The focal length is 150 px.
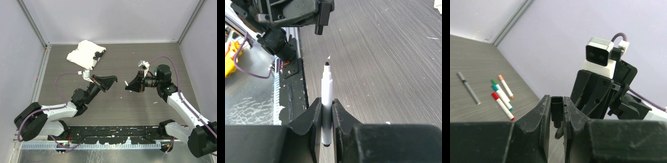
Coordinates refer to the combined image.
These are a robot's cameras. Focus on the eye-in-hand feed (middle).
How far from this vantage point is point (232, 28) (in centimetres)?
72.4

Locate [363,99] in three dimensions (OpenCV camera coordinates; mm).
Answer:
(76, 44, 374)

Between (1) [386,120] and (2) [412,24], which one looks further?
(2) [412,24]

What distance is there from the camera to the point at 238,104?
59.5 centimetres

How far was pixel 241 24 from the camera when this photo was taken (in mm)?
690

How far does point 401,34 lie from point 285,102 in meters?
0.411

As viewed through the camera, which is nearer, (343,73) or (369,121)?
(369,121)

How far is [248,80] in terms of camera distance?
651 millimetres

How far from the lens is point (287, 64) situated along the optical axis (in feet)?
1.840

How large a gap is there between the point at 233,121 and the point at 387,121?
568mm

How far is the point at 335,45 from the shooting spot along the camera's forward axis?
509mm

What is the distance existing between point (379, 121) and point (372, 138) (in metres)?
0.324

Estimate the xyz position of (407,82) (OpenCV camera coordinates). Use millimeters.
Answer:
(172, 3, 346)

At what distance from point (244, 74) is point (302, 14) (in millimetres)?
659

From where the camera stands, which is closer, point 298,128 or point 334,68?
point 298,128

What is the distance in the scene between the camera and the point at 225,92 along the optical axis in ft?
2.267

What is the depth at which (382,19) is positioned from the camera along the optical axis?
471 millimetres
